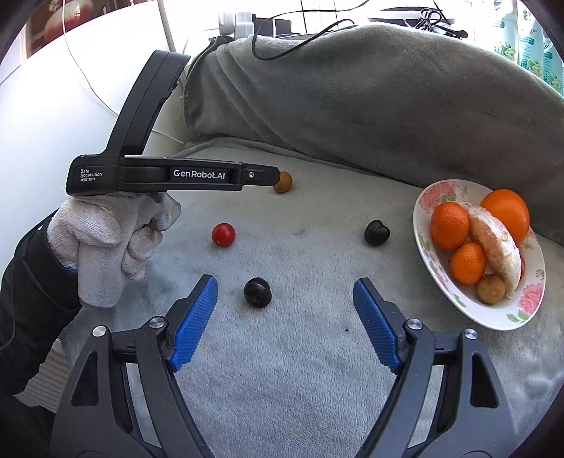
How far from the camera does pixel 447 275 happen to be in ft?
0.446

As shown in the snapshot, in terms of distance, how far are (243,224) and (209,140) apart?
0.864 ft

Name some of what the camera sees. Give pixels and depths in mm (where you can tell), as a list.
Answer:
- dark heart-shaped fruit (376, 233): 186 mm
- brown fruit (283, 182)
- dark round plum (257, 291): 161 mm
- floral plate (469, 310)

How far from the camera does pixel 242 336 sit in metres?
0.152

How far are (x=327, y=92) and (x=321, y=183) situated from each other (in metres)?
0.114

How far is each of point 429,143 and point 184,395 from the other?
1.111ft

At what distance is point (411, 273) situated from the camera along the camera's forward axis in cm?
16.4

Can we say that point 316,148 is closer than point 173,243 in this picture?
No

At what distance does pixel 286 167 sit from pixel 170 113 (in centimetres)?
30.4

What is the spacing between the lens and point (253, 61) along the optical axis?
22.9 cm

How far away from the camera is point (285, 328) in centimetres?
15.3

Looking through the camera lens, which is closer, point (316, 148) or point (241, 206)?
point (241, 206)

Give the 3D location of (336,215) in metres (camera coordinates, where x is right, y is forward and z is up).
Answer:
(0.056, 0.227, 0.008)

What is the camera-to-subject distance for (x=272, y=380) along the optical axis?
0.123 m

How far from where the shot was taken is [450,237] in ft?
0.457

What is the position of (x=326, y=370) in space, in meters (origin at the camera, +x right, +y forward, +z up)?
(0.030, 0.125, -0.104)

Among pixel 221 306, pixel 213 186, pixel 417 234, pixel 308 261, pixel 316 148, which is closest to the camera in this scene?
pixel 213 186

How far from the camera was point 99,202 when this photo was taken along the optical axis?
4.28 inches
